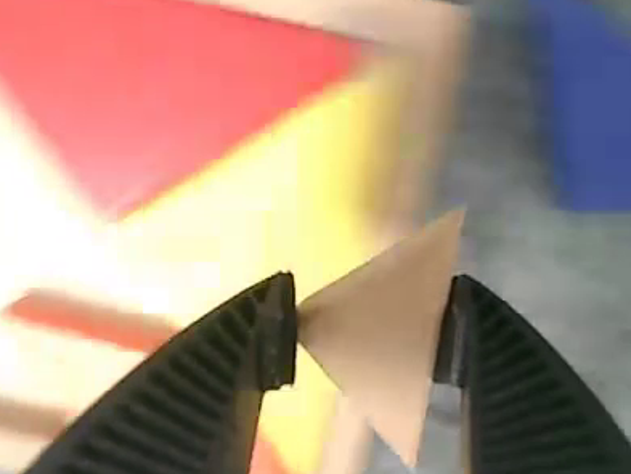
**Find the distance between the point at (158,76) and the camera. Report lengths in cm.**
14.2cm.

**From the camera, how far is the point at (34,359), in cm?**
17.0cm.

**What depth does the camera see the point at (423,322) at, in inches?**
4.7in.

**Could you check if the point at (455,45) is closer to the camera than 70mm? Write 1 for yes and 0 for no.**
0

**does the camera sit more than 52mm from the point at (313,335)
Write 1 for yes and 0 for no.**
1

